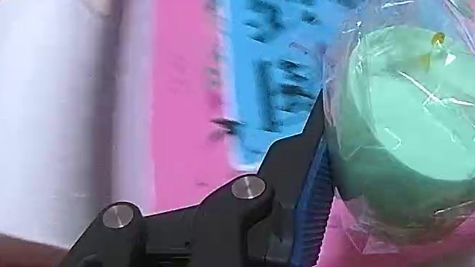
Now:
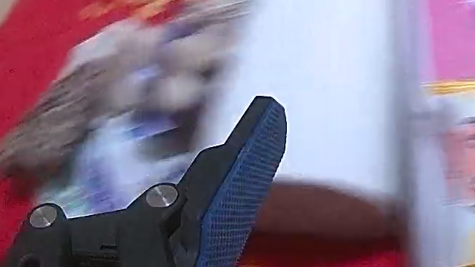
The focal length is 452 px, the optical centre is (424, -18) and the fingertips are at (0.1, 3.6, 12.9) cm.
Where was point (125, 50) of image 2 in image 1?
out of view
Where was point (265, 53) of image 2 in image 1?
out of view
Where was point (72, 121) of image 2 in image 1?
out of view
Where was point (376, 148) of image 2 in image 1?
[39, 191]
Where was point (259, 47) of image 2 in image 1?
out of view
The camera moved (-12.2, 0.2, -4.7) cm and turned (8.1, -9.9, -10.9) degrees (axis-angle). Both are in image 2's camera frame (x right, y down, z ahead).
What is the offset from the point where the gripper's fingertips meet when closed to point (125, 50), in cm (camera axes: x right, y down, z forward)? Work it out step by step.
In image 1: out of view, so can't triangulate
Depth ≈ 22.5 cm
Right of the camera ≈ -17.8 cm
Down from the camera ≈ 4.0 cm
Offset = (right, down, depth) - fingertips = (-17.8, 4.0, 22.5) - (0.1, 3.6, 12.9) = (-17.9, 0.4, 9.6) cm
Between the fingers? no
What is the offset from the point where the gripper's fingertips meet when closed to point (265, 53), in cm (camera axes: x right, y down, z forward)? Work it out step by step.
In image 1: out of view, so can't triangulate
Depth ≈ 19.9 cm
Right of the camera ≈ -7.4 cm
Down from the camera ≈ 3.3 cm
Offset = (right, down, depth) - fingertips = (-7.4, 3.3, 19.9) - (0.1, 3.6, 12.9) = (-7.5, -0.3, 7.0) cm
Between the fingers? no
